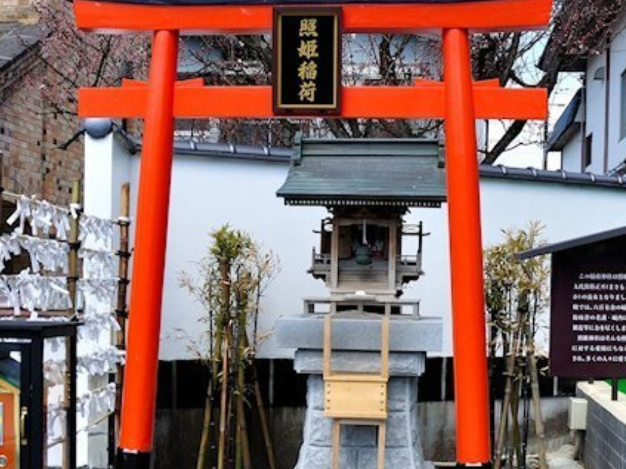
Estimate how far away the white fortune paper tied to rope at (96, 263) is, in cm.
761.3
